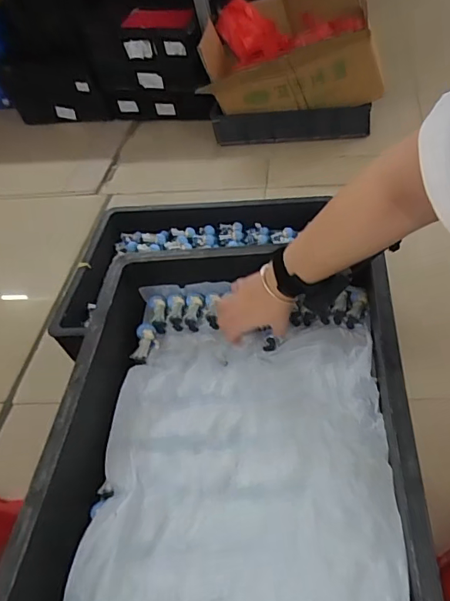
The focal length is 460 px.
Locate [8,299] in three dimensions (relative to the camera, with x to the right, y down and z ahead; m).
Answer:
(-0.768, -0.009, 1.900)

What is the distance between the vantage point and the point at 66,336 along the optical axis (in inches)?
37.73

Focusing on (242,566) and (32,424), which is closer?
(242,566)

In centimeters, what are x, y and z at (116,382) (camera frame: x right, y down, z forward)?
(-15.0, 12.1, 73.1)

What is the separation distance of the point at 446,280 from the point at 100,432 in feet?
2.447

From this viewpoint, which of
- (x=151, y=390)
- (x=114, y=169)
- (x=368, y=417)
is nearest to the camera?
(x=368, y=417)

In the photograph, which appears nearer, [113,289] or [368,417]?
[368,417]

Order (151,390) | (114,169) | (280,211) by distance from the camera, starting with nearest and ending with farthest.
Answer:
(151,390) < (280,211) < (114,169)

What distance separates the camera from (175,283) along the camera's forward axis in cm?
73.9

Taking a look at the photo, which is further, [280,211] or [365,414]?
[280,211]

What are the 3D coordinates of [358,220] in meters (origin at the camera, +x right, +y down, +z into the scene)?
(0.126, -0.075, 0.402)

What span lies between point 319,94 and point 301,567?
142.5cm

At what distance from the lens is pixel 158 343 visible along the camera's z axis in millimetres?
719

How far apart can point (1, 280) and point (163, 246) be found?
945 millimetres

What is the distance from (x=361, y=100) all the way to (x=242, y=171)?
0.474 metres

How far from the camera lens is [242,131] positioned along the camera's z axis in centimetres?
161.5

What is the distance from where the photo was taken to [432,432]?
0.884m

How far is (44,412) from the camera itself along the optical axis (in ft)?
3.795

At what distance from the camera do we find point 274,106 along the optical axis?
4.947 ft

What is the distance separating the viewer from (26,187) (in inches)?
65.14

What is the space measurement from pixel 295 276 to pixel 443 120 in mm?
261

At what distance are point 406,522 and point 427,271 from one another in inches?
26.47

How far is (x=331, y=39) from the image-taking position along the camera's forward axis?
4.338ft
